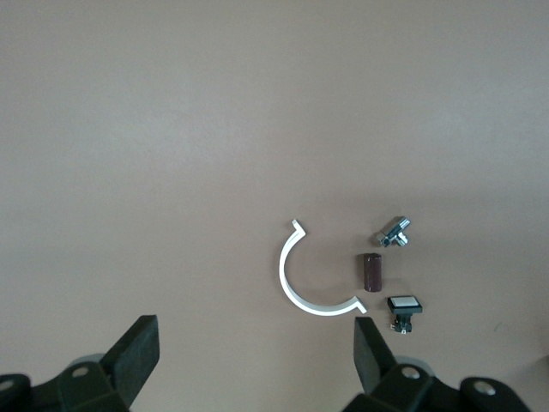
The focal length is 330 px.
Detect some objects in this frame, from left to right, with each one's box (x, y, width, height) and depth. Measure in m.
1. white curved plastic strip: [279, 220, 87, 96], 0.574 m
2. dark brown cylinder: [364, 253, 18, 39], 0.555 m
3. silver metal fitting: [376, 216, 35, 31], 0.552 m
4. black plastic part: [387, 296, 36, 37], 0.577 m

